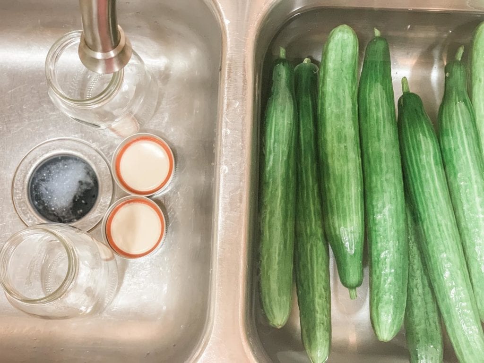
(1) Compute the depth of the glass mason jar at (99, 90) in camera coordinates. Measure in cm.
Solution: about 59.1 cm
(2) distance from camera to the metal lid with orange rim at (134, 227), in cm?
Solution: about 60.1 cm
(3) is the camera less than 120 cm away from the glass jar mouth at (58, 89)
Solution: yes
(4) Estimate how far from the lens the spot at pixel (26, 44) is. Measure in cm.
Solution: about 63.2 cm
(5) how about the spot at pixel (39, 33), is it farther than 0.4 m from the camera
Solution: yes
